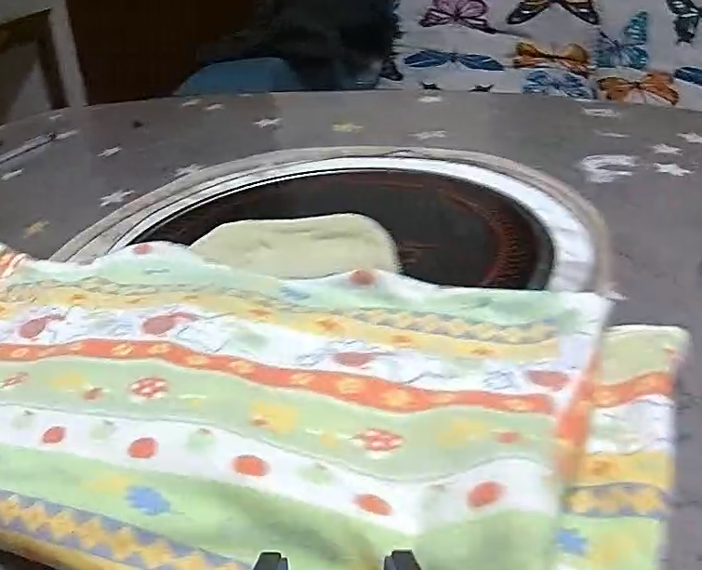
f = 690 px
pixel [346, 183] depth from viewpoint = 45.5 cm
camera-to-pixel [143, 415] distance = 21.2 cm
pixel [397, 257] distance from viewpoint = 35.3 cm
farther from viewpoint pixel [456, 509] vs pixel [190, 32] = pixel [190, 32]
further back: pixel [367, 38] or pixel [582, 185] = pixel [367, 38]
